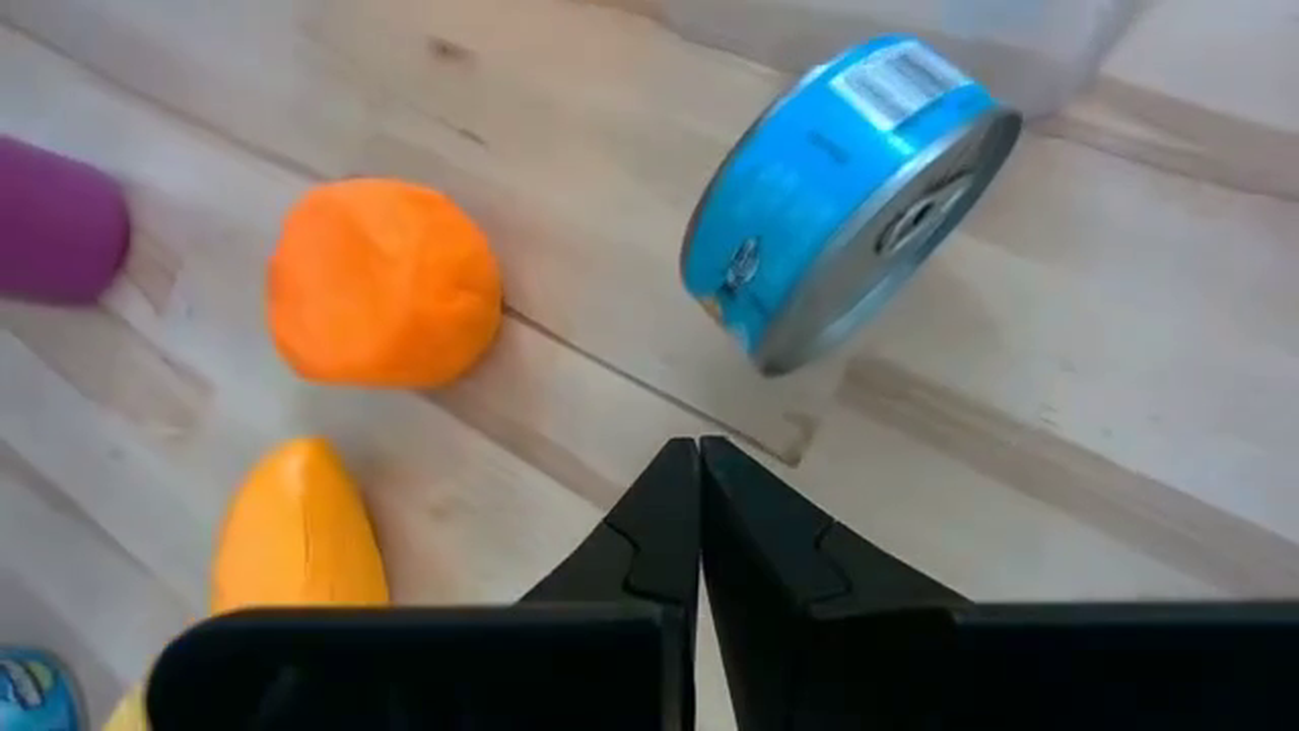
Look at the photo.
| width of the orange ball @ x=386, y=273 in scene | 0.074 m |
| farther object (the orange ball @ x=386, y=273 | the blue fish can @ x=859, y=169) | The orange ball |
